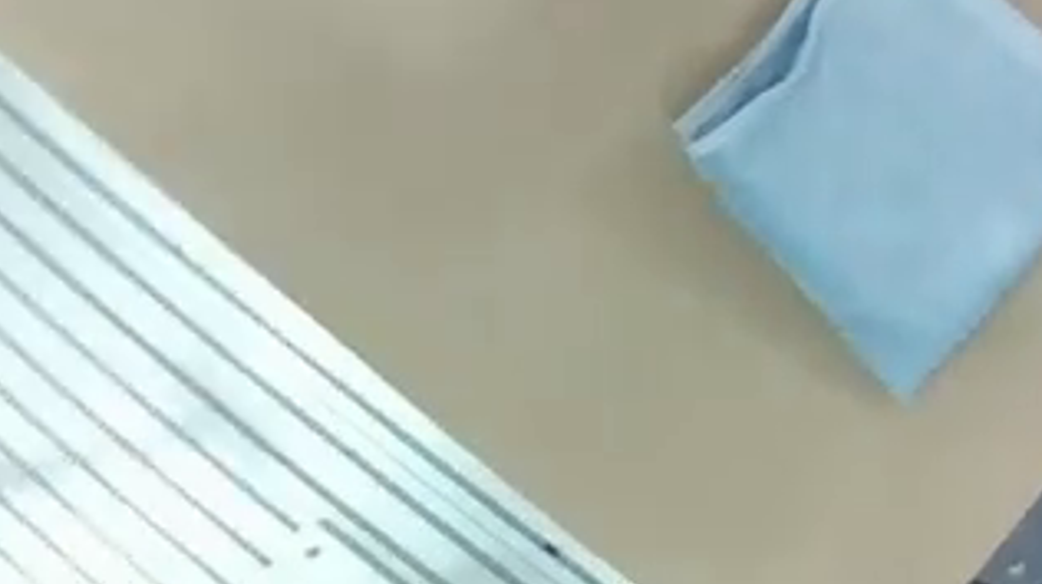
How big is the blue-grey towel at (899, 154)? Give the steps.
Physical span ≈ 16.8 cm
Edges: (764, 40), (1029, 263)
Span in the image = sqrt((1029 - 764)^2 + (263 - 40)^2) = 346 px
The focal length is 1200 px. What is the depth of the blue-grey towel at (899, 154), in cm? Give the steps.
Depth = focal length * physical span / span in the image = 1200 * 16.8 / 346 = 58.3 cm
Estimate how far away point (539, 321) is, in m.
0.584
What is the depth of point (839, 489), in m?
0.578
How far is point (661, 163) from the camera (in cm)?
58.0
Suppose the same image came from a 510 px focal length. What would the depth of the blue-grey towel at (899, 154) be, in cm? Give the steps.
Depth = focal length * physical span / span in the image = 510 * 16.8 / 346 = 24.8 cm
